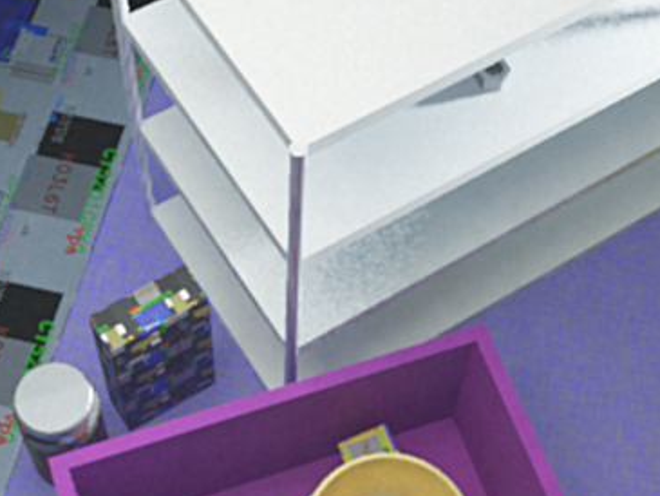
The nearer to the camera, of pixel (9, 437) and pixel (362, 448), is pixel (362, 448).
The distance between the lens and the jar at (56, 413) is 1.10 metres.
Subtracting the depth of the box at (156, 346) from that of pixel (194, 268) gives 0.19 metres.
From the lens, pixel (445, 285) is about 1.31 metres away.
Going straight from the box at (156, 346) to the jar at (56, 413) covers 0.10 metres.
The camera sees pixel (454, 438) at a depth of 1.24 metres.
